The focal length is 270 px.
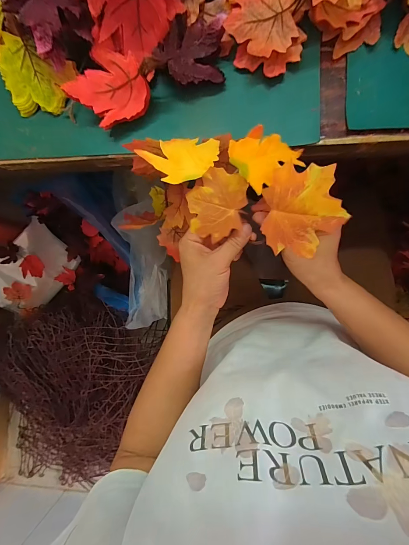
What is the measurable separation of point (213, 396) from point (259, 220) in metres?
0.19

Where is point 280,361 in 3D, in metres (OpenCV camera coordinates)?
(0.085, 0.100, 0.302)

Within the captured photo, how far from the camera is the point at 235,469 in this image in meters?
0.20

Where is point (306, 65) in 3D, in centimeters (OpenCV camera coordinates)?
(12.6, -25.5, 33.2)

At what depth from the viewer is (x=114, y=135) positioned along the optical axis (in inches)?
13.99

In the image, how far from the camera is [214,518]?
0.18 m

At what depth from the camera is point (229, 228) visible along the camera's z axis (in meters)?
0.29

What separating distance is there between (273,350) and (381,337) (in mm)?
116

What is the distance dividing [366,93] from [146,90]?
0.880 ft

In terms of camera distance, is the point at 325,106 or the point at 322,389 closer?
the point at 322,389

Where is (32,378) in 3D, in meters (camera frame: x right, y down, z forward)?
(-0.593, 0.366, 0.926)

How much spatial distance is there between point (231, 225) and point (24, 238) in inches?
37.38

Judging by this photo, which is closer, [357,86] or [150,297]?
[357,86]

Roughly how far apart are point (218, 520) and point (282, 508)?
42 millimetres

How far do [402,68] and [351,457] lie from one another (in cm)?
42.2

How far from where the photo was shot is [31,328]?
0.95m

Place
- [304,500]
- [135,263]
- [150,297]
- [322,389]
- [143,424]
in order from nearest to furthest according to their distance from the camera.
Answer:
[304,500]
[322,389]
[143,424]
[150,297]
[135,263]

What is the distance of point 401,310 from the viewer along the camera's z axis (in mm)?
634

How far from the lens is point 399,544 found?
0.492 ft

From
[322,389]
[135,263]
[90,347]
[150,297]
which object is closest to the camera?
[322,389]

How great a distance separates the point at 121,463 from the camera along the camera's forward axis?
0.32 m

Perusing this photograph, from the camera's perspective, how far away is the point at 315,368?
0.28 meters
